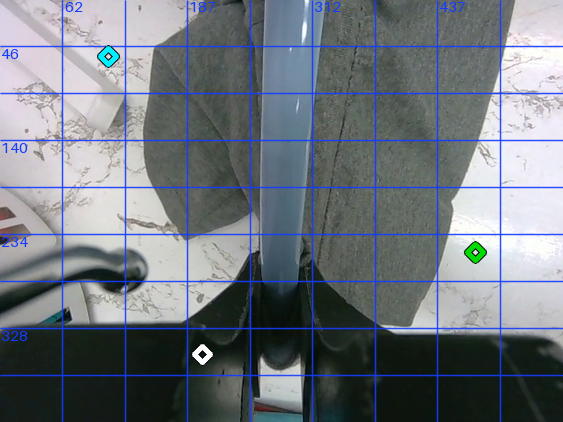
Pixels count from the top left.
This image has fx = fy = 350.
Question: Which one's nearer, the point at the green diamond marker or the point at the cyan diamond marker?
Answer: The point at the green diamond marker

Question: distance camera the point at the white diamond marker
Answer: 2 inches

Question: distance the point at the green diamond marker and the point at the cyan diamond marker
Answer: 12 inches

